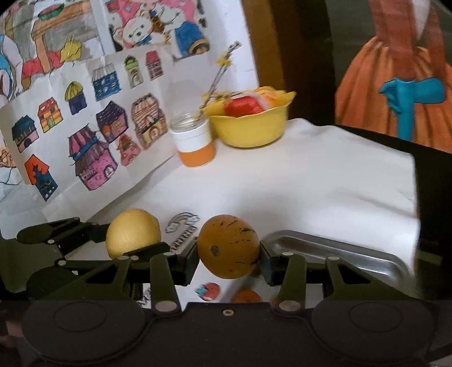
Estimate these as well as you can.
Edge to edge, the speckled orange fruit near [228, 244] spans 39 millimetres.
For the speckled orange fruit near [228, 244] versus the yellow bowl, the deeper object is the yellow bowl.
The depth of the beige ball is 180 millimetres.
